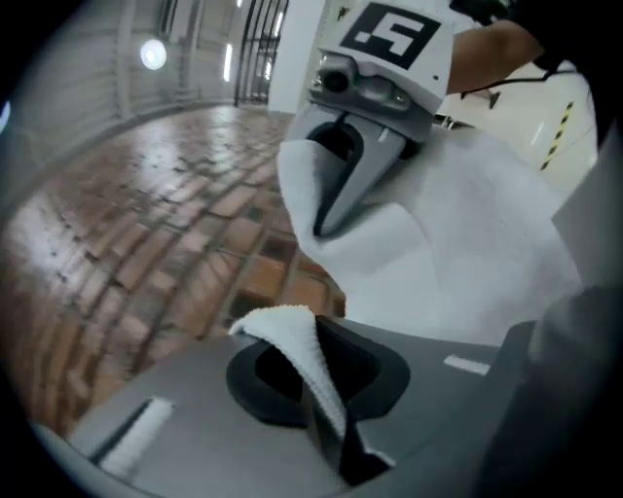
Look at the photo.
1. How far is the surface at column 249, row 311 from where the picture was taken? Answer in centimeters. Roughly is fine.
Approximately 15 cm.
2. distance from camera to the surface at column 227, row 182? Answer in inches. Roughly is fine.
It's 12 in away.
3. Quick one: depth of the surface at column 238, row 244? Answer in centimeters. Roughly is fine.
Depth: 20 cm.
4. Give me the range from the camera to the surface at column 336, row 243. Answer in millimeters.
I'd say 113 mm.
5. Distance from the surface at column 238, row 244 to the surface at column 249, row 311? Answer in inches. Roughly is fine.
~4 in
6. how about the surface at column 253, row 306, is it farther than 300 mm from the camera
Nope.
